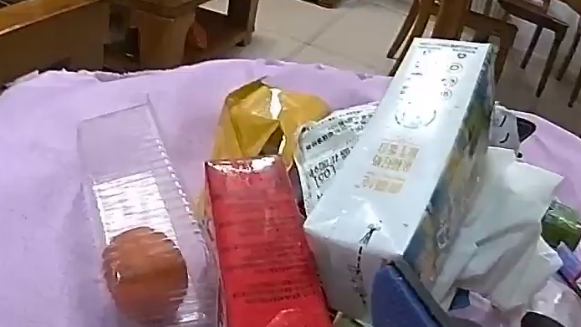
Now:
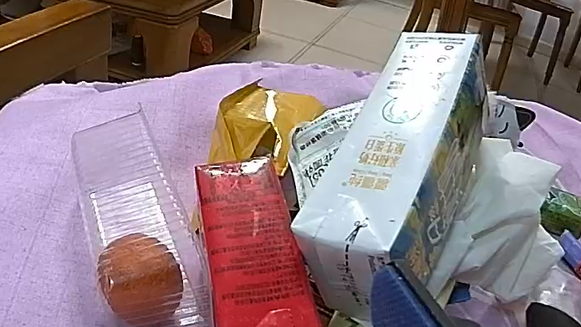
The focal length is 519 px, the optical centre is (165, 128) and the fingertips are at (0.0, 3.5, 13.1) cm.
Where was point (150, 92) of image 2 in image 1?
[155, 84]
